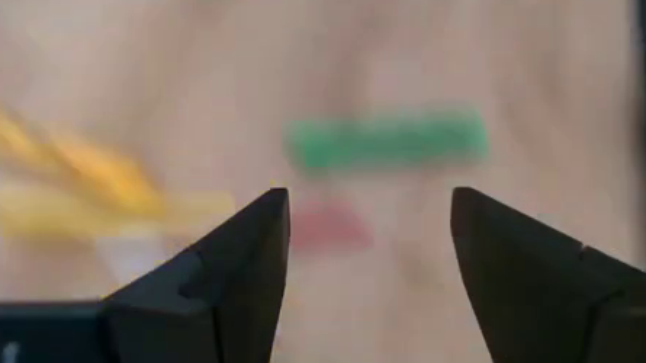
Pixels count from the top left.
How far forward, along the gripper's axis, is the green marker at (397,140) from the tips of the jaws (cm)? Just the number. 19
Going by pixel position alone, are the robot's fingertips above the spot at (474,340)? yes
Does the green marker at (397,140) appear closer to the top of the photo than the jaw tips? yes
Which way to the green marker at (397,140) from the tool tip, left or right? right
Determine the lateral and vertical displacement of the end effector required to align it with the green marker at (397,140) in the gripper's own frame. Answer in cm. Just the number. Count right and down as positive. (3, 5)
